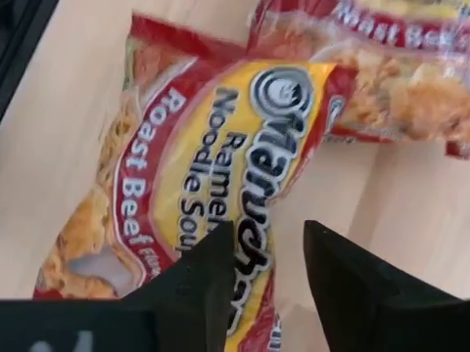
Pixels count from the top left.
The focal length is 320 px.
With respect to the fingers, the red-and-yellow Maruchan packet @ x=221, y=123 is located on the left.
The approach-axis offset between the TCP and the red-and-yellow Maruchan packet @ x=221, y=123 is 9 mm.
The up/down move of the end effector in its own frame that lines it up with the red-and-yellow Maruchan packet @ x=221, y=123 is 36 mm up.
